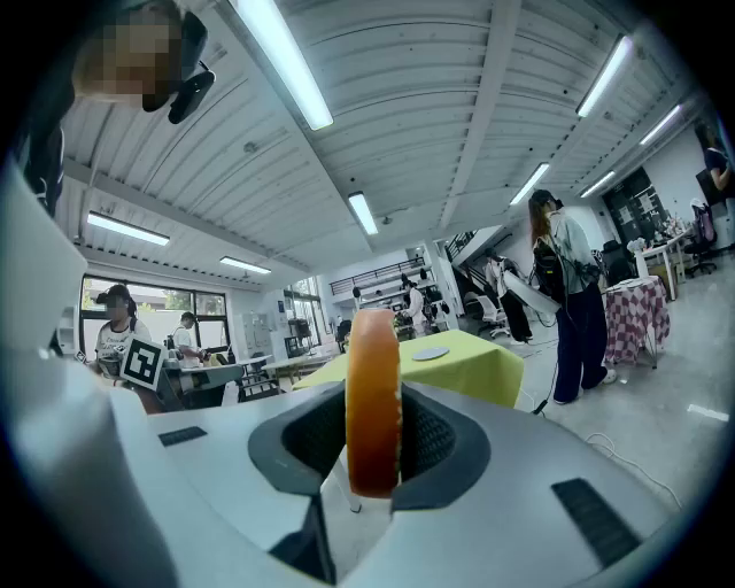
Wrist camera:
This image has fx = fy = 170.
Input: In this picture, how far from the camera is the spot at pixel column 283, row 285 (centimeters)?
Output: 485.1 centimeters
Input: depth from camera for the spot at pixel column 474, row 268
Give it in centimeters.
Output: 527.3 centimeters
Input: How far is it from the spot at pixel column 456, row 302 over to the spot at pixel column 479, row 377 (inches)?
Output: 207.1 inches
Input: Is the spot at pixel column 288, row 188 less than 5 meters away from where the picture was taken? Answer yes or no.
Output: yes
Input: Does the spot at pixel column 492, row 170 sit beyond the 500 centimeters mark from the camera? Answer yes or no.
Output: no
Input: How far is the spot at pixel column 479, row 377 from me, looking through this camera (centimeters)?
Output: 50.8 centimeters
